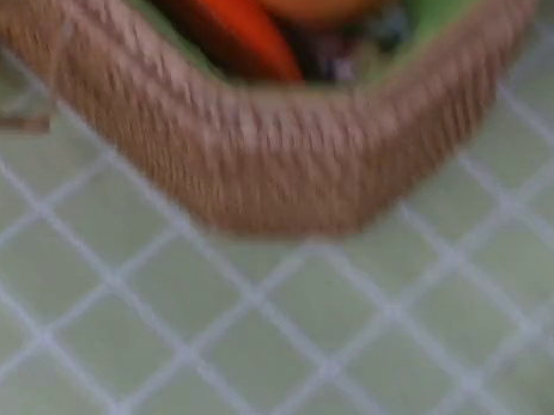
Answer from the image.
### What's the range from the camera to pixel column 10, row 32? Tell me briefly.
I'd say 0.485 meters.

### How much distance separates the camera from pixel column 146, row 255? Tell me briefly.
About 0.482 meters from the camera.

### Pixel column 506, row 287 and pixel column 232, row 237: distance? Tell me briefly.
Close to 0.124 meters.

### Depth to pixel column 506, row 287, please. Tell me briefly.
Approximately 0.476 meters.

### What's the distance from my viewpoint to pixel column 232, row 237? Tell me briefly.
Roughly 0.485 meters.

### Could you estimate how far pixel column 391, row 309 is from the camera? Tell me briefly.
0.472 meters, roughly.

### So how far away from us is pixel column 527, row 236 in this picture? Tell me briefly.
Depth: 0.485 meters.

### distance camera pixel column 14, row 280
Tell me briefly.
About 0.478 meters.

